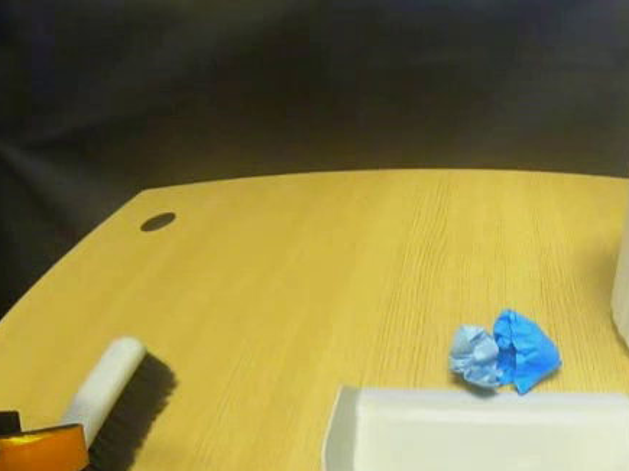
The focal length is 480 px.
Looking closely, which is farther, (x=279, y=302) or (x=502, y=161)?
(x=502, y=161)

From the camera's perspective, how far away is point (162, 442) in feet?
1.020

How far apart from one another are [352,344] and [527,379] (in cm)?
14.1

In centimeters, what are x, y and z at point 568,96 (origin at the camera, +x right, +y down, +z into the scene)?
(31.0, -23.2, 53.8)

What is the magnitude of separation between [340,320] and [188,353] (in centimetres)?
14.1

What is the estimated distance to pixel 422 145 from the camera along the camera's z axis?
64.2 centimetres

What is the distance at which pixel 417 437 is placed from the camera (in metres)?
0.266

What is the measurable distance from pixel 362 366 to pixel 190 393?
0.145 metres

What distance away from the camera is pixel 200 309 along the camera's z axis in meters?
0.446

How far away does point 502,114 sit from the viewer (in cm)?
58.3

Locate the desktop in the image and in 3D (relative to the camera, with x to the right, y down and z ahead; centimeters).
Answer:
(317, 263), at (0.3, 3.2, 47.2)

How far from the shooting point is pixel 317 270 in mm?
461

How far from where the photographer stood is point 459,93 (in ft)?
1.922

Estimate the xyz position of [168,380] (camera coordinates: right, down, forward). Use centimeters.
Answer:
(-13.3, 12.4, 36.9)

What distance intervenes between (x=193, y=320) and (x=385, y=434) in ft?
0.772

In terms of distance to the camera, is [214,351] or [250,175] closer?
[214,351]

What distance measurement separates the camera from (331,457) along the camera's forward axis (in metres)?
0.248

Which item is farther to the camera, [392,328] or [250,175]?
[250,175]
